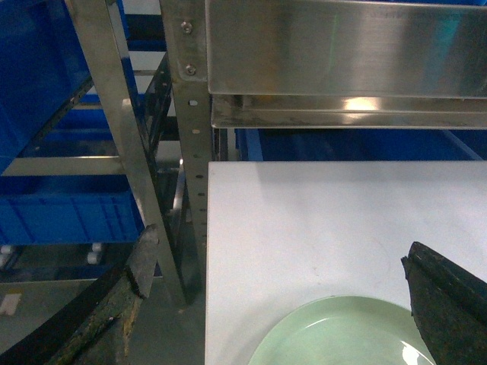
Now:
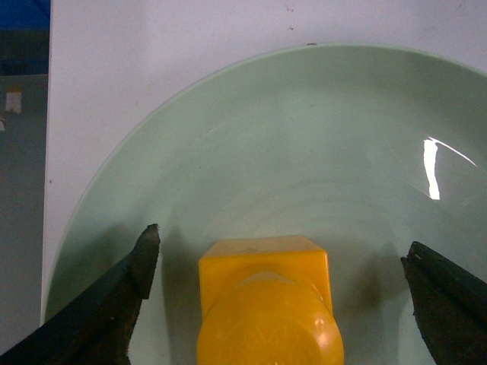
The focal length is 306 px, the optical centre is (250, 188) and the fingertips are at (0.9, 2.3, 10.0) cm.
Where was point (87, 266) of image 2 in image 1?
out of view
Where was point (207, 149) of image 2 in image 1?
[291, 344]
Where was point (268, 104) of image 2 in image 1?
[316, 321]
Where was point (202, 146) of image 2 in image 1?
[288, 343]
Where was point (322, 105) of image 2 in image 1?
[338, 320]
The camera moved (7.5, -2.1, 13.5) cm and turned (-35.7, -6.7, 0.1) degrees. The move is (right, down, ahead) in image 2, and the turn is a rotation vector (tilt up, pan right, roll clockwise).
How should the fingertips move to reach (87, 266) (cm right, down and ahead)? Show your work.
Same point in image 1: out of view, so can't triangulate
Depth by eye: about 9.6 cm
Right of the camera = (x - centre x) * depth / focal length = (87 - 250) * 9.6 / 306 = -5.1 cm
Down from the camera = (y - centre y) * depth / focal length = (266 - 188) * 9.6 / 306 = 2.4 cm
From the fingertips = (right, down, depth) - fingertips = (-5.1, 2.4, 9.6) - (0.9, 2.3, 10.0) = (-6.0, 0.1, -0.4) cm
Between the fingers? no
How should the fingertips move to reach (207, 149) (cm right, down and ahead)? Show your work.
Same point in image 1: (291, 344)
Lens distortion: small
Without the rotation = (291, 344) rotated by (35.7, 6.7, -0.1) degrees = (323, 142)
Parallax in x = 323 - 207 = 116 px
Pixels from centre = 323 - 250 = 73 px
Depth = (focal length * move right - pixels from centre * move ahead) / parallax = (306 * 7.5 - 73 * 13.5) / 116 = (2295 - 985.5) / 116 = 1309.5 / 116 = 11.3 cm
Right of the camera = (x - centre x) * depth / focal length = (207 - 250) * 11.3 / 306 = -1.6 cm
Down from the camera = (y - centre y) * depth / focal length = (149 - 188) * 11.3 / 306 = -1.4 cm
From the fingertips = (right, down, depth) - fingertips = (-1.6, -1.4, 11.3) - (0.9, 2.3, 10.0) = (-2.5, -3.7, 1.3) cm
Between the fingers? no
